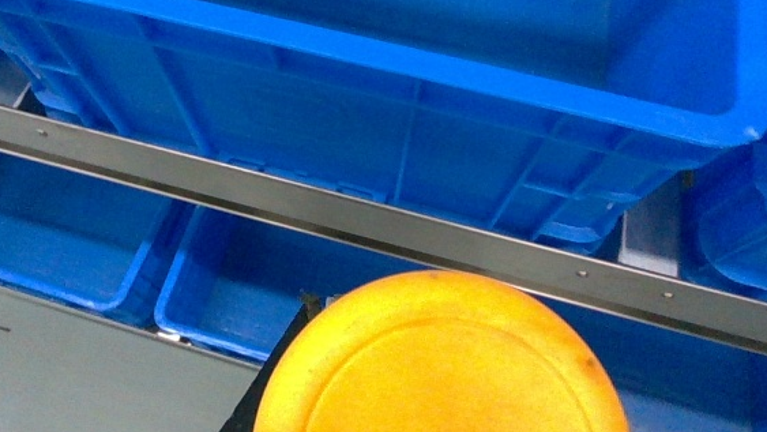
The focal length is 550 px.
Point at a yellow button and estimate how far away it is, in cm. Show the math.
Position in the image: (446, 401)
Endpoints: (263, 392), (616, 392)
Apparent span = 616 - 263 = 353 px
Real span ≈ 4.2 cm
Distance = focal length × real span / apparent span = 550 × 4.2 / 353 = 6.5 cm
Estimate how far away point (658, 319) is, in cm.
38.0
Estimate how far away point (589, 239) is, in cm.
33.1
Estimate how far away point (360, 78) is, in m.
0.239
